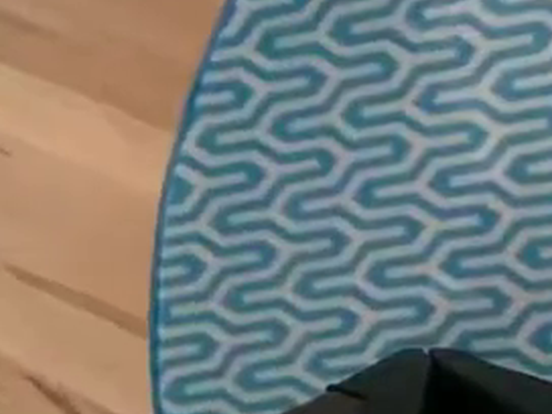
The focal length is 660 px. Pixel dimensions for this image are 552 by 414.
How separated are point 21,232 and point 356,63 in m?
0.080

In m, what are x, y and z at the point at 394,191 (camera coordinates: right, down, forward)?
(0.020, -0.002, 0.107)

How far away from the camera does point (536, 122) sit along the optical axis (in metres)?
0.100

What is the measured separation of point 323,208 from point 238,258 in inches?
0.67

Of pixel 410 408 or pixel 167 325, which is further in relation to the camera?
pixel 167 325

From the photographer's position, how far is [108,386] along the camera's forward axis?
0.443ft

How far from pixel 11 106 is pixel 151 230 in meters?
0.041

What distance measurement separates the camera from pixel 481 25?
0.103 meters

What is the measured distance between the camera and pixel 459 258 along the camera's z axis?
10.4cm

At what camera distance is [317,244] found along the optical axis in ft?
0.361

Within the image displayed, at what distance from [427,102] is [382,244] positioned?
0.079 ft

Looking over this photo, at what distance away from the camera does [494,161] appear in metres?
0.102

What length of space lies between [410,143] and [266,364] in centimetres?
4.5

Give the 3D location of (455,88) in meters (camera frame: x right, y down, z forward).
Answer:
(0.029, -0.019, 0.104)

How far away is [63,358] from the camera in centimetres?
13.9

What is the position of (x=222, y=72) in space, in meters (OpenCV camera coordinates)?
(-0.008, -0.022, 0.112)

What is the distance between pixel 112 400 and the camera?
0.441 feet

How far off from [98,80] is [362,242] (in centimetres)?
6.5

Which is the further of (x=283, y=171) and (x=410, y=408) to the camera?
(x=283, y=171)

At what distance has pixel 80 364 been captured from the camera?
13.8 cm

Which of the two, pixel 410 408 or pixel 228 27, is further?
pixel 228 27
